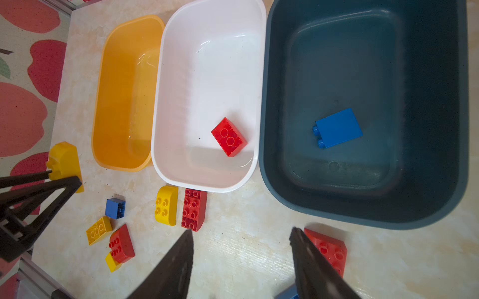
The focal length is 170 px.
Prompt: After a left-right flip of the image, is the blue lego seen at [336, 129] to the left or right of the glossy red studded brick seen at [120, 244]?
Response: left

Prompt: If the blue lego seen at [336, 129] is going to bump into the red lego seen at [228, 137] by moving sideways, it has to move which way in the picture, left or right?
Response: left

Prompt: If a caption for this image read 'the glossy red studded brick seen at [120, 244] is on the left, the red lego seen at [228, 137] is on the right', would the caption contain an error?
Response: no

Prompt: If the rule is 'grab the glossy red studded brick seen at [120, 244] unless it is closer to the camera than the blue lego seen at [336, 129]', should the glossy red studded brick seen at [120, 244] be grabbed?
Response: yes

